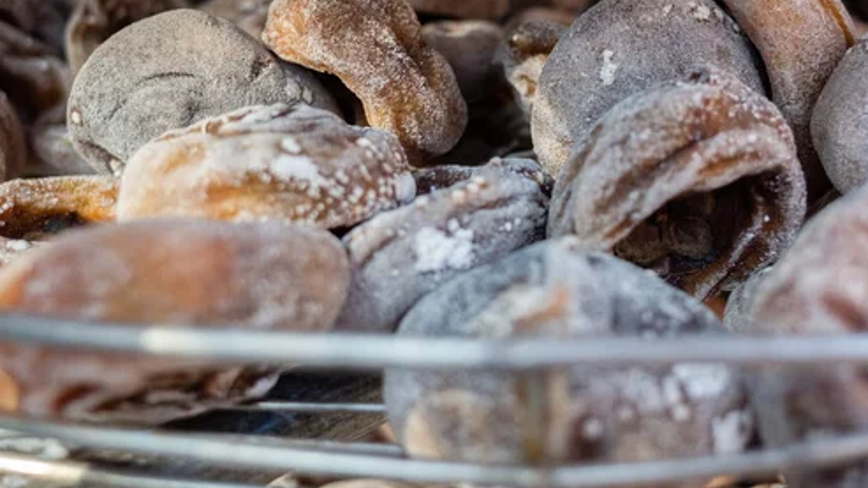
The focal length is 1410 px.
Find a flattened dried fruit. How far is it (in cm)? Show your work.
Pixel: (587, 390)
Edge pixels: (386, 372), (742, 393)
Size in the image = sqrt((742 - 386)^2 + (393 - 372)^2) = 357 px
Physical size ≈ 5.2 cm
Distance from the camera = focal length * physical size / size in the image = 1410 * 5.2 / 357 = 20.5 cm
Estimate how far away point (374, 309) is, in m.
0.229
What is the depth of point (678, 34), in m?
0.260
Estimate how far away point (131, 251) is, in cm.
20.3
